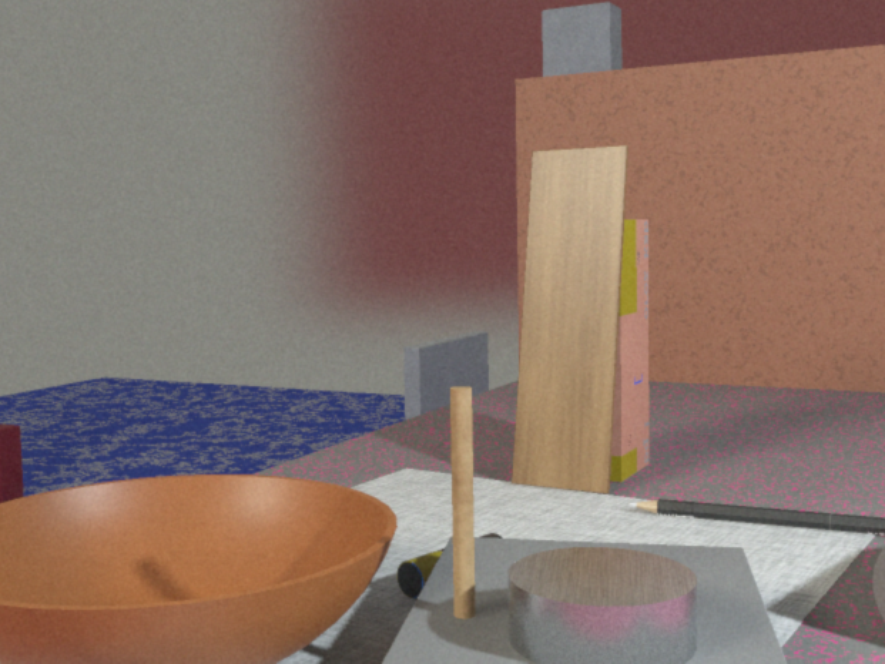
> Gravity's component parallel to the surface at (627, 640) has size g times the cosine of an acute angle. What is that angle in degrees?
0
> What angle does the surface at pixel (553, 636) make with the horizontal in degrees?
90
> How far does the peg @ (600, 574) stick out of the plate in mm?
18
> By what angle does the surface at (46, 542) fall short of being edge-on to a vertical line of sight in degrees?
33
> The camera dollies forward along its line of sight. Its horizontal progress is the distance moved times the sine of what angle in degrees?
85
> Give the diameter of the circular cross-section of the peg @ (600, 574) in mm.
51
